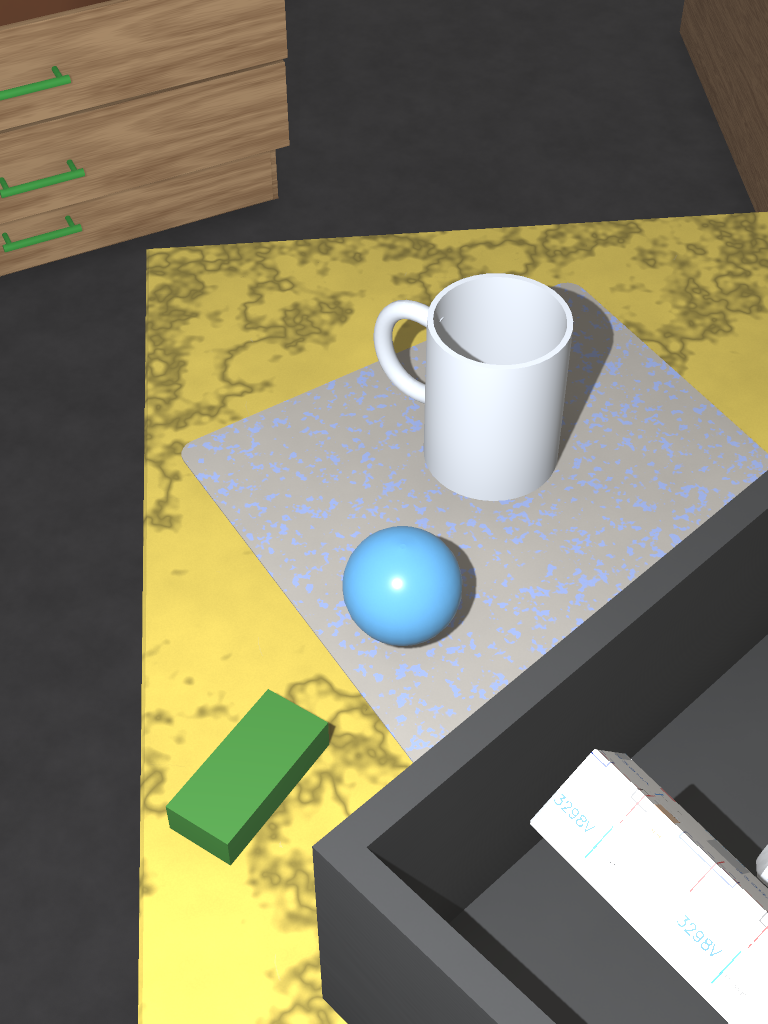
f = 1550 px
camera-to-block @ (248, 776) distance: 67.4 cm
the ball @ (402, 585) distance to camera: 70.3 cm
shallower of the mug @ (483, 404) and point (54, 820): the mug @ (483, 404)
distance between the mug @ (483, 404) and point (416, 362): 13.0 cm
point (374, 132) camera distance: 249.2 cm
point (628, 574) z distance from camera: 77.3 cm
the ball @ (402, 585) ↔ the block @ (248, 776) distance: 11.0 cm
